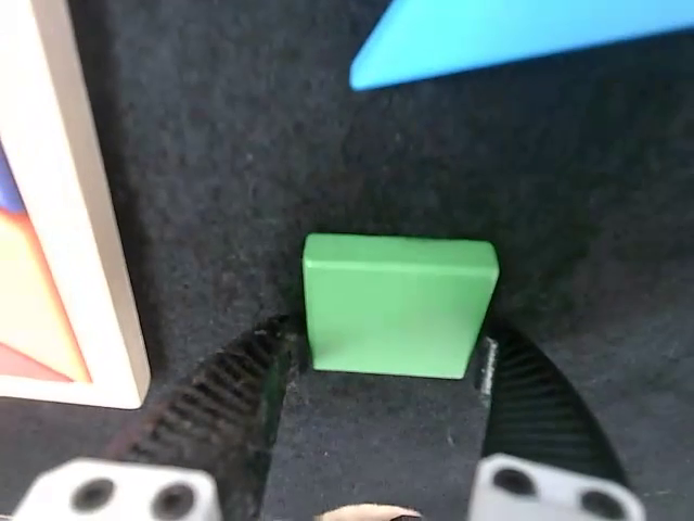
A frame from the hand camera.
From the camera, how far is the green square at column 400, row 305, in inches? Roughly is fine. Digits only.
4
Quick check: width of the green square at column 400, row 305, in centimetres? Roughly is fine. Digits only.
4
